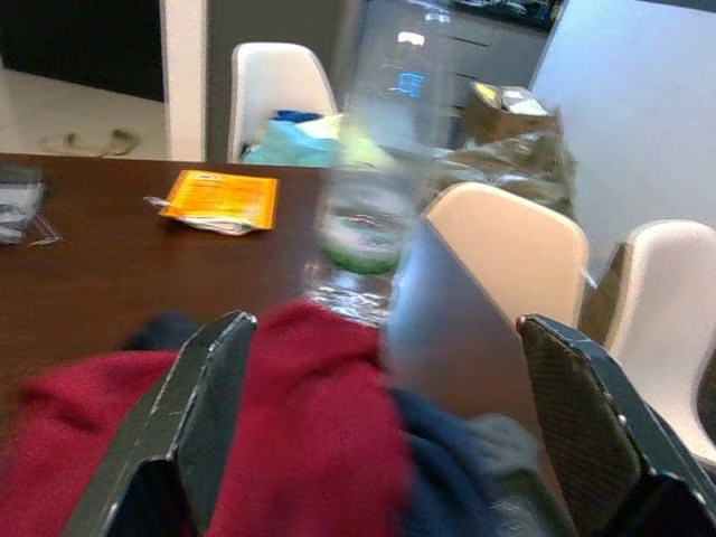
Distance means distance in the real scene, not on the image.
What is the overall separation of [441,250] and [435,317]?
0.14 meters

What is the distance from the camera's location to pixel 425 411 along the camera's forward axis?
0.28m

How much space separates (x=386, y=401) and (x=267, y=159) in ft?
2.99

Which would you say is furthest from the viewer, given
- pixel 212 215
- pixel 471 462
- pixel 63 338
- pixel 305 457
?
pixel 212 215

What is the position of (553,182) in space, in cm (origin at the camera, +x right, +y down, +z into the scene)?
(66.6, -30.1, 160.4)

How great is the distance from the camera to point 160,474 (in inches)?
2.59

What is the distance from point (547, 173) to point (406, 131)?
1479mm

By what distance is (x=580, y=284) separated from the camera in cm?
65.1

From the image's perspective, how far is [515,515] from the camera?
0.28 metres

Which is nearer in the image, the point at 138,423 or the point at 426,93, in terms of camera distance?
the point at 138,423

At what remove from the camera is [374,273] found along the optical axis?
37.8cm

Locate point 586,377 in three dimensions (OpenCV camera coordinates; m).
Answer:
(0.040, 0.019, 0.083)

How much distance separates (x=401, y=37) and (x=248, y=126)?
891 millimetres

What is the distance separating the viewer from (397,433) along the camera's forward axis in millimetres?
224

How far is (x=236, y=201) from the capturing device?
565mm

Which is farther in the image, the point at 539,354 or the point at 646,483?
the point at 539,354

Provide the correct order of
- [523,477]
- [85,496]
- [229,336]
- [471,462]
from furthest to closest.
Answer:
[523,477]
[471,462]
[229,336]
[85,496]

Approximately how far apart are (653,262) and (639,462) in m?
0.60

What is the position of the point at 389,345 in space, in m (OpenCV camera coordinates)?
(0.026, 0.069, 0.423)

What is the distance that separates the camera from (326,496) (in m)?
0.18

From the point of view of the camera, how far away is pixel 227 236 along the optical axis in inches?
20.27

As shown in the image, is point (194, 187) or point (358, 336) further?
point (194, 187)

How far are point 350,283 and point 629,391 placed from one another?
0.31 meters
